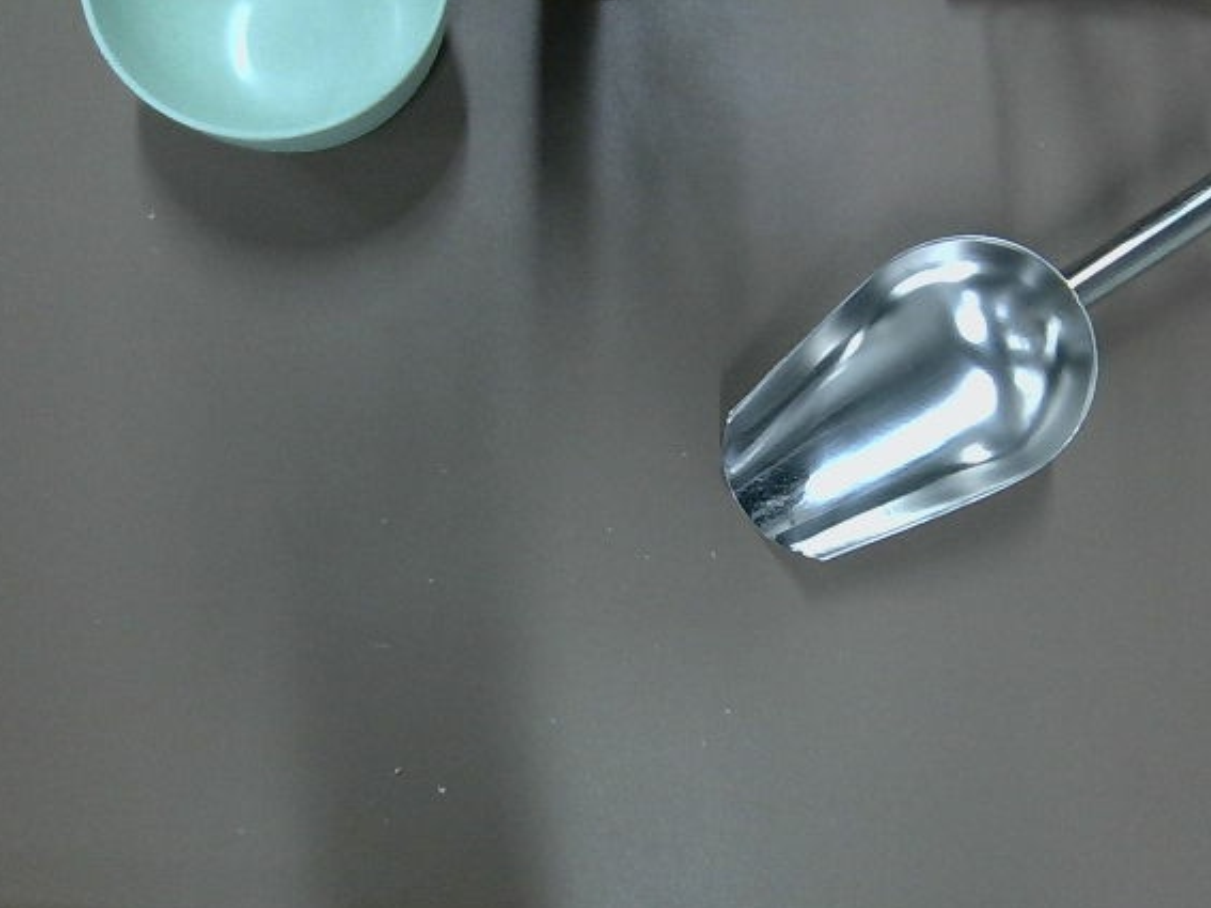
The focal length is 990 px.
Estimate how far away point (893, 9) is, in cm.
41.9
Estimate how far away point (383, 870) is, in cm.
38.6
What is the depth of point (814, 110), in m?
0.415
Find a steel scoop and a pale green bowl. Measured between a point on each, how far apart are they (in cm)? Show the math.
Steel scoop: at (947, 381), depth ≈ 38.0 cm
Pale green bowl: at (287, 58), depth ≈ 40.1 cm
Offset in the image plane ≈ 29.4 cm
Depth offset = 40.1 − 38.0 = 2.1 cm
Straight-line distance = √(offset in the image plane² + depth offset²) = √(29.4² + 2.1²) = 29.5 cm
